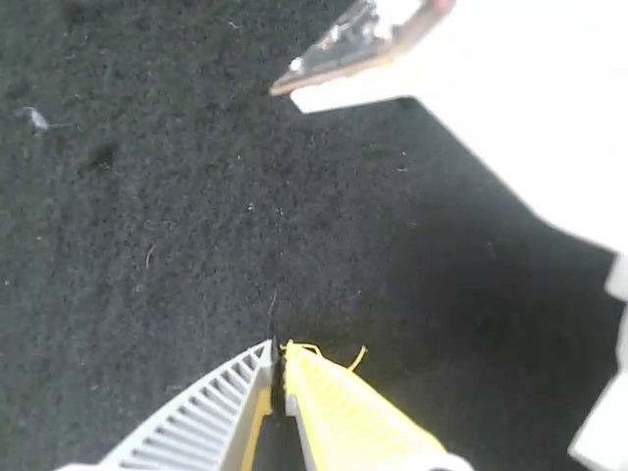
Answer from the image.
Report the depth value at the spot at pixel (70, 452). about 13.2 centimeters
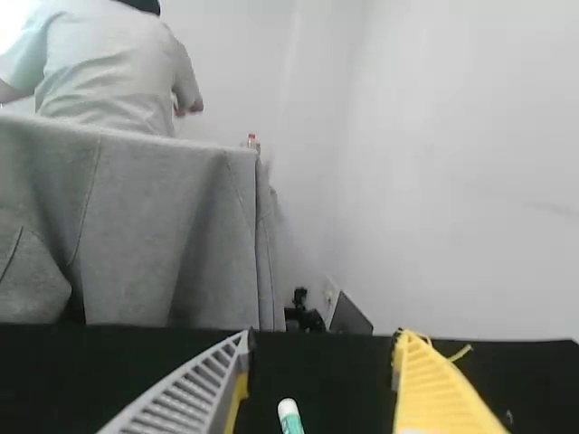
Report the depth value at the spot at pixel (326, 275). about 221.6 centimeters
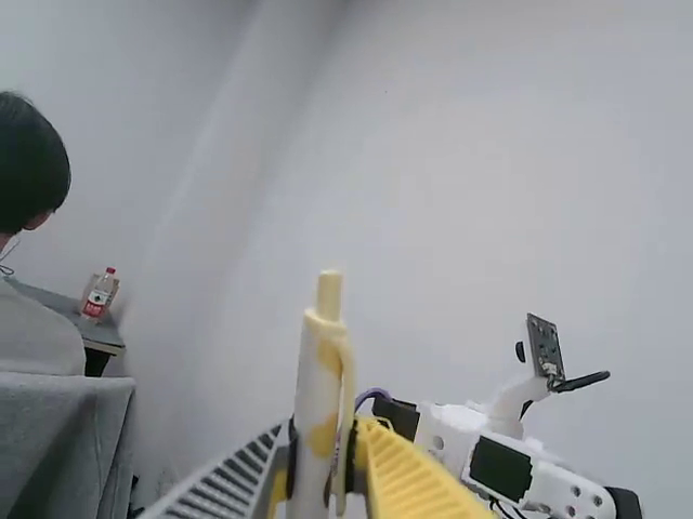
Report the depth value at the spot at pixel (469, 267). about 101.4 centimeters
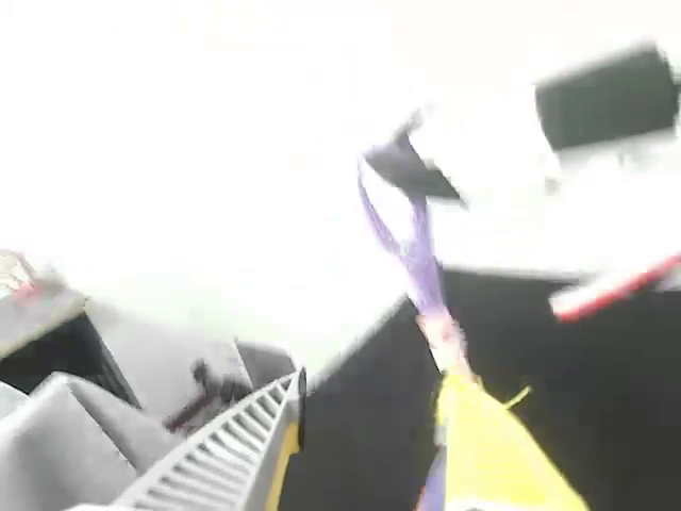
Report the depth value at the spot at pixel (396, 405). about 57.2 centimeters
